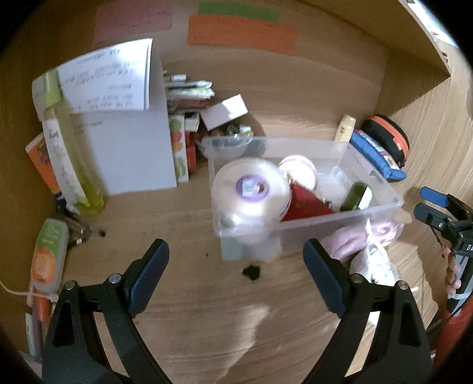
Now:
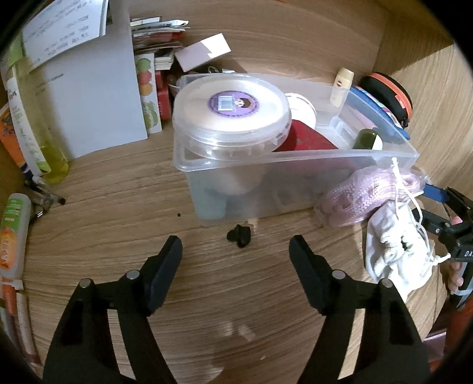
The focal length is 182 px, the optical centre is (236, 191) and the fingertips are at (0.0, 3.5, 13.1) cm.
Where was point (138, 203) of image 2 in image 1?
[172, 244]
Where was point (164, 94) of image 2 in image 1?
[192, 150]
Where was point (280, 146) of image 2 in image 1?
[282, 218]
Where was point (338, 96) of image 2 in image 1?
[338, 149]
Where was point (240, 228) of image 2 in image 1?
[252, 267]
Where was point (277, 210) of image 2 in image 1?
[280, 254]
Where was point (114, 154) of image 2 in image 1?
[147, 197]
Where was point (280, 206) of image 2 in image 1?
[282, 251]
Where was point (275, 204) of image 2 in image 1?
[279, 251]
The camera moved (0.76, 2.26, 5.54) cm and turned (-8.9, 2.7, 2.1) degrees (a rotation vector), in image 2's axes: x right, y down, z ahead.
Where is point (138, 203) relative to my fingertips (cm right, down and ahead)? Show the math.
In image 1: (172, 244)
Lens distortion: too large to triangulate
Depth ~ 15.0 cm
Right of the camera ~ -9.0 cm
Down from the camera ~ 1.1 cm
From the fingertips = (right, down, depth) - fingertips = (-9.0, 1.1, 15.0) - (0.0, 3.5, 13.1) = (-9.0, -2.4, 1.9) cm
Between the fingers? no
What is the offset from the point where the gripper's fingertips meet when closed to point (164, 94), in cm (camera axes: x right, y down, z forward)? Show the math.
In image 1: (192, 150)
Lens distortion: too large to triangulate
Depth ~ 19.1 cm
Right of the camera ~ -8.9 cm
Down from the camera ~ -12.0 cm
From the fingertips = (right, down, depth) - fingertips = (-8.9, -12.0, 19.1) - (0.0, 3.5, 13.1) = (-8.9, -15.5, 6.0) cm
Between the fingers? no
